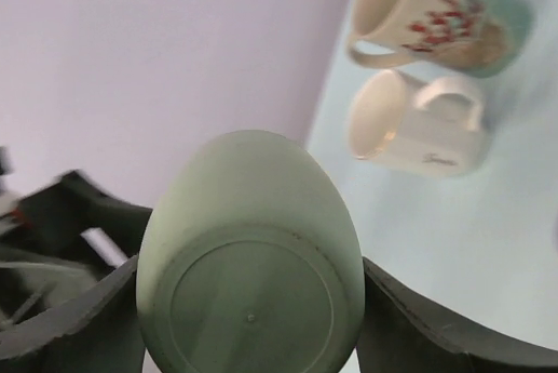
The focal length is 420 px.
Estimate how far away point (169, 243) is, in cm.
9.4
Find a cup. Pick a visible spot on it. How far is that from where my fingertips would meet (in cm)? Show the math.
Where the fingertips would meet: at (252, 262), depth ≈ 14.9 cm
Cup: at (425, 5), depth ≈ 33.2 cm
Forward = object depth − fingertip depth = 33.2 − 14.9 = 18.3 cm
Right of the fingertips ≈ 13.6 cm
Down from the fingertips ≈ -18.2 cm
Total distance = √(forward² + right² + down²) = √(18.3² + 13.6² + (-18.2)²) = 29.2 cm
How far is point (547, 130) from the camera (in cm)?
34.0
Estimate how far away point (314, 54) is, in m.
0.808
